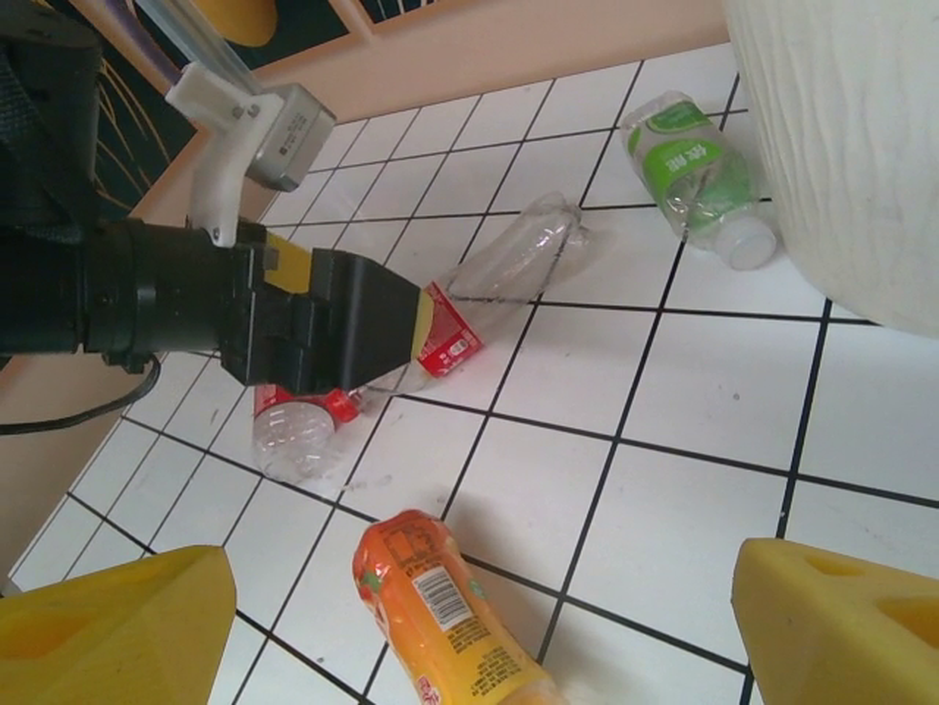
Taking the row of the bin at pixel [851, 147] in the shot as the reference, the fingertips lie below it.
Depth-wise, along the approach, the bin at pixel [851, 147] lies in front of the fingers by 18.1 cm.
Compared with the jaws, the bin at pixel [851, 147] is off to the right.
